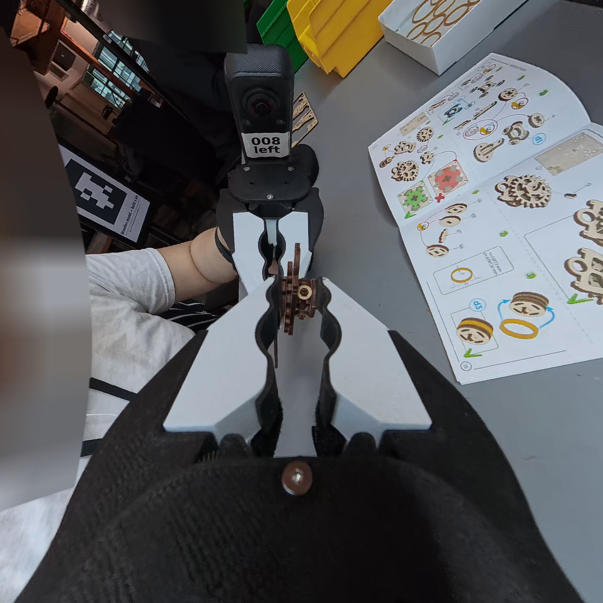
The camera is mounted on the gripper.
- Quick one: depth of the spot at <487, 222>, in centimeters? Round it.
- 20 centimeters from the camera.
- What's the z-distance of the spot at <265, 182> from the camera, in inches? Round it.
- About 9 inches.
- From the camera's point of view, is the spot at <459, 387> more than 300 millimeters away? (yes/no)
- no
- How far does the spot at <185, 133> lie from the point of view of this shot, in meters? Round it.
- The spot at <185, 133> sits about 1.32 meters away.
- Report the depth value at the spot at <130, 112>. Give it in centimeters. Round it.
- The depth is 118 centimeters.
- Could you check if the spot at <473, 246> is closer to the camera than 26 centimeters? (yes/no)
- yes
